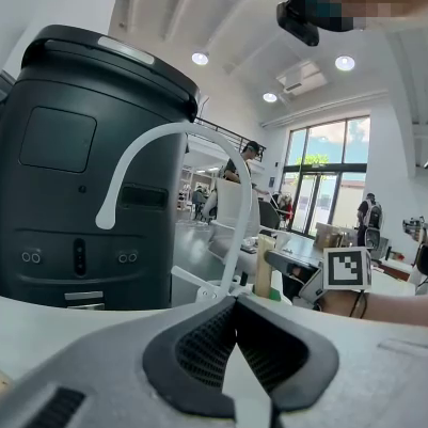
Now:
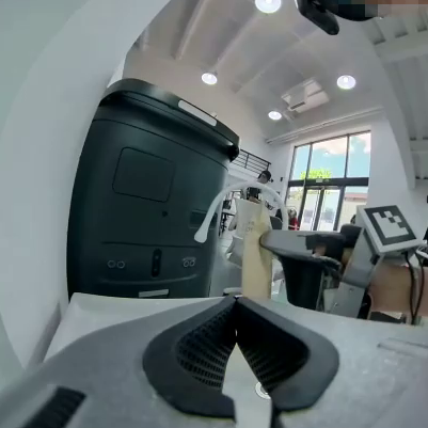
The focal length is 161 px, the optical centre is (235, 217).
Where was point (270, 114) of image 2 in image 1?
[265, 96]
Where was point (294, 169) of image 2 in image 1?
[289, 154]
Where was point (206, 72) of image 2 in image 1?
[197, 52]
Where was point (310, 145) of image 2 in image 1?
[306, 129]
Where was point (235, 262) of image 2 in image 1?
[218, 253]
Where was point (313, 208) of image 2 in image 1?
[308, 195]
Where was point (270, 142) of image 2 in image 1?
[265, 126]
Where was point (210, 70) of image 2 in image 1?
[202, 51]
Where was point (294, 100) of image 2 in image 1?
[289, 82]
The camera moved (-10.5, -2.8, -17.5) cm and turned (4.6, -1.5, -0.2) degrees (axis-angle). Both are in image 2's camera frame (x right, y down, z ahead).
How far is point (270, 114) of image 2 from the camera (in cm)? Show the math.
Same point in image 1: (265, 96)
Lens distortion: too large to triangulate
Depth by eye ≈ 533.3 cm
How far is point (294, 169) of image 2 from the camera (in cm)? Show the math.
Same point in image 1: (289, 154)
Lens distortion: too large to triangulate
Depth by eye ≈ 620.0 cm
